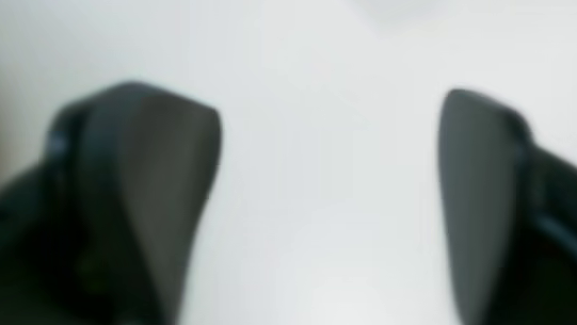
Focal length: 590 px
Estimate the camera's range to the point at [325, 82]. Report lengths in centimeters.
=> 25.0 centimeters
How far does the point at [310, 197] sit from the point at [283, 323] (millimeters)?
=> 50 millimeters
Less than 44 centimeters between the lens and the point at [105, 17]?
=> Yes
